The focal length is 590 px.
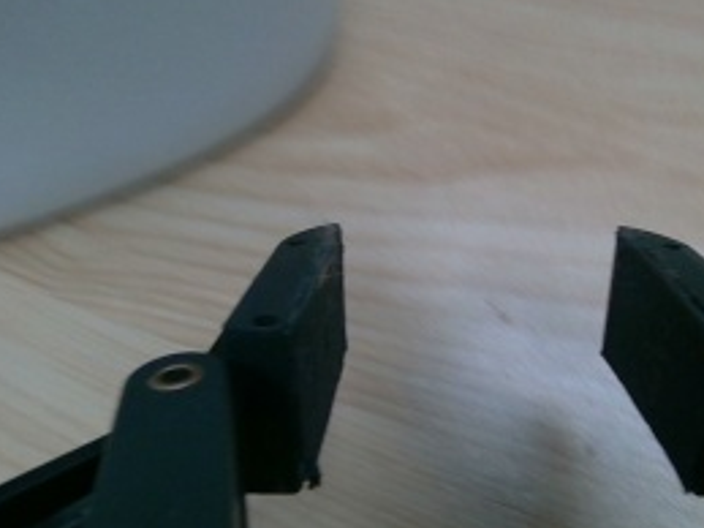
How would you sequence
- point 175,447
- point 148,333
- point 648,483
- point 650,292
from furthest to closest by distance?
point 148,333, point 648,483, point 650,292, point 175,447

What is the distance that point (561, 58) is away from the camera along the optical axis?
0.179m

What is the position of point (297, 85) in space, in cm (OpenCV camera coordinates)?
(-1.6, -5.4, 18.2)

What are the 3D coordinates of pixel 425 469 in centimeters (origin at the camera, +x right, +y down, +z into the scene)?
(1.5, 4.2, 12.0)

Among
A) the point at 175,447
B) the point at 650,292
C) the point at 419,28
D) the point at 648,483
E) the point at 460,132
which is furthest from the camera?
the point at 419,28

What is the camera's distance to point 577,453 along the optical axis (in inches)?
4.63

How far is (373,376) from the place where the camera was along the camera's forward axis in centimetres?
13.2

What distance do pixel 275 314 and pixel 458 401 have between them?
6.4cm

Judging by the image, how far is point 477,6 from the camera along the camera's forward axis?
0.196m

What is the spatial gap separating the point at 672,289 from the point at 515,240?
0.072 metres

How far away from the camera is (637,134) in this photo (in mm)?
160

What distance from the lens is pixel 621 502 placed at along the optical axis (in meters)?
0.112

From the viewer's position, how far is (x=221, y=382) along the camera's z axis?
7.0 centimetres

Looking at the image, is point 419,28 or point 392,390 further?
point 419,28

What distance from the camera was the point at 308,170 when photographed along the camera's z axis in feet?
0.543

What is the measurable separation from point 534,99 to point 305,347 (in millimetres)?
126

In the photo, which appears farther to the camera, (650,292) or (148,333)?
(148,333)

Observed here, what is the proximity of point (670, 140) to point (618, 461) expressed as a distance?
0.310 ft

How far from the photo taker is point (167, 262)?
0.507ft

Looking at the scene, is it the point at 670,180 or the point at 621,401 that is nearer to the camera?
the point at 621,401

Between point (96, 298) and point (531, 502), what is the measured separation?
11.0 centimetres

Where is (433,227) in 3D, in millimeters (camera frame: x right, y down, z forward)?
(21, -9, 151)

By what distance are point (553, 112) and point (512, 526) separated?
0.114 metres
